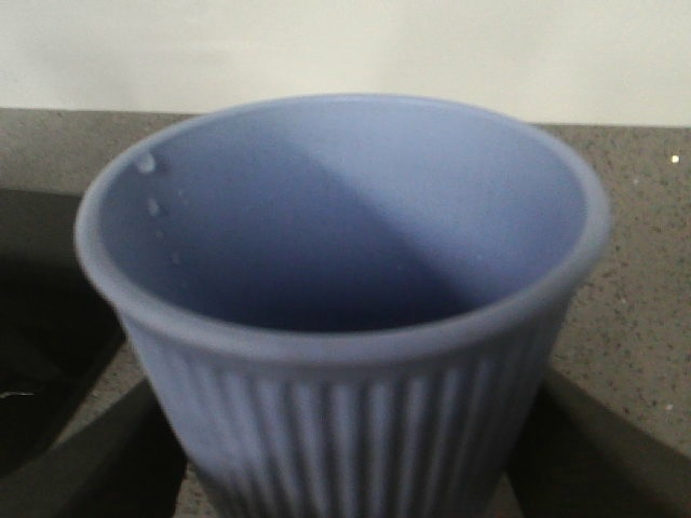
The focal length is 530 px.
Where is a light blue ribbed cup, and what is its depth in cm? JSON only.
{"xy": [339, 275], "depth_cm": 13.1}
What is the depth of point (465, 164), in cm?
10.7
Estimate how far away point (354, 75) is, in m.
0.35
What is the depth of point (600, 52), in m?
0.30
